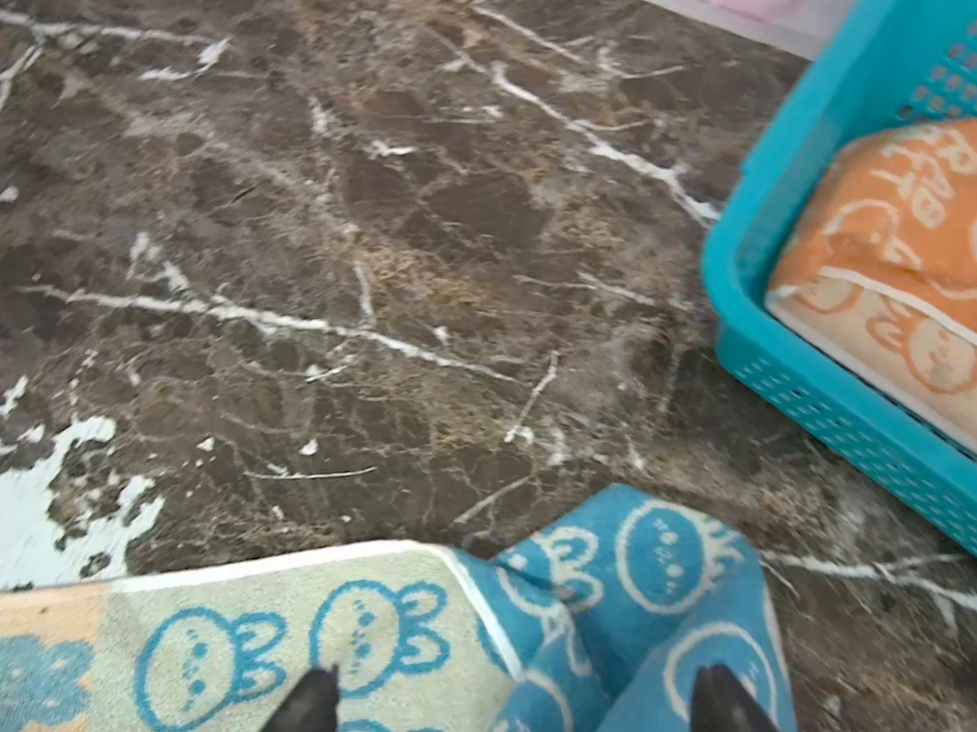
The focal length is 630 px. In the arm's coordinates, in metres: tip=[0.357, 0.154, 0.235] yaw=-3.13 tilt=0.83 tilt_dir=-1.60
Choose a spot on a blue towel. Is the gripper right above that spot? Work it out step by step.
Blue towel: at (625, 596)
Where the gripper would land: (489, 631)
Error right in the image ≈ 0.067 m
Error up in the image ≈ 0.013 m
Image right, in the arm's axes = (cos(yaw), sin(yaw)) = (cos(-3.13), sin(-3.13)) = (-1.000, -0.012)
Image up, in the arm's axes = (-sin(yaw), cos(yaw)) = (0.012, -1.000)
Move = error right × image right + error up × image up = 0.067 × (-1.000, -0.012) + 0.013 × (0.012, -1.000) = (-0.067, -0.014) m
Goal = tip + move = (0.357, 0.154) + (-0.067, -0.014) = (0.290, 0.140) m
Distance to move = √((-0.067)² + (-0.014)²) = 0.068 m
Lined up (within 0.02 m)? 0.068 ≥ 0.02, so no
